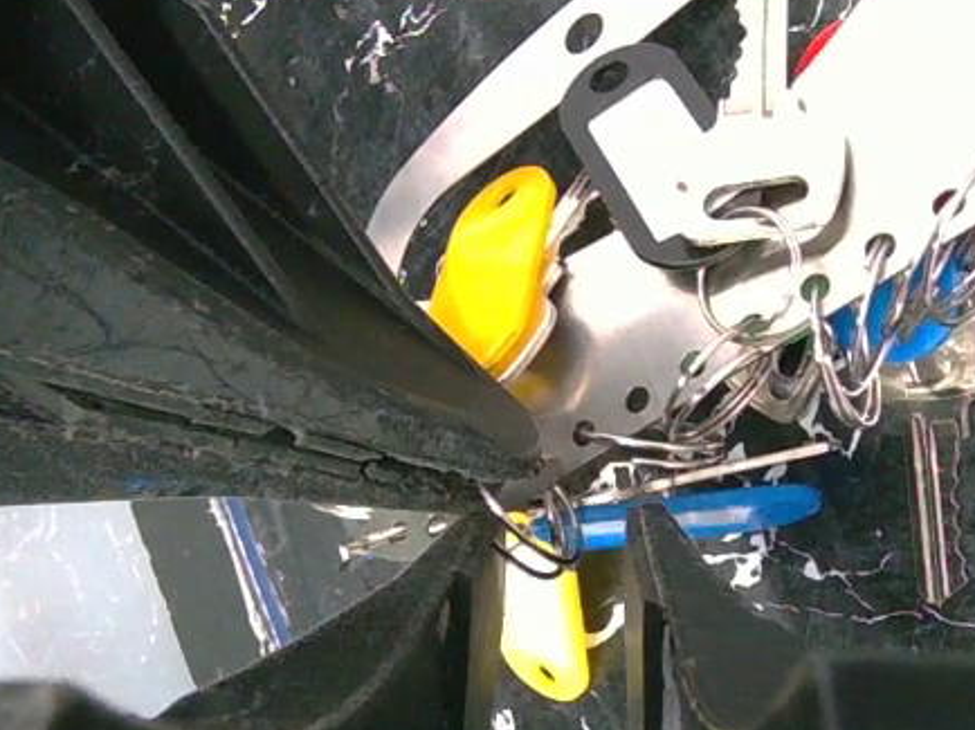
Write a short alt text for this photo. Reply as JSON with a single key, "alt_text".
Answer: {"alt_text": "Close-up from a gripper camera of keys, metal rings and coloured tags on a worn black surface"}
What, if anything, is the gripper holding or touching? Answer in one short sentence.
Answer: It seems to be at a metal ring with a yellow tag, but I can't tell if it has a firm grip.
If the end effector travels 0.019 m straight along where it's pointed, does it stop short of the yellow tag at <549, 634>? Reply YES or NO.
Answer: NO
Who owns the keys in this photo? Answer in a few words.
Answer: Can't tell from the photo.
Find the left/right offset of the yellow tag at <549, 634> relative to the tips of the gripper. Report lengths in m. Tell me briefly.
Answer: Close to 0.004 m to the left.
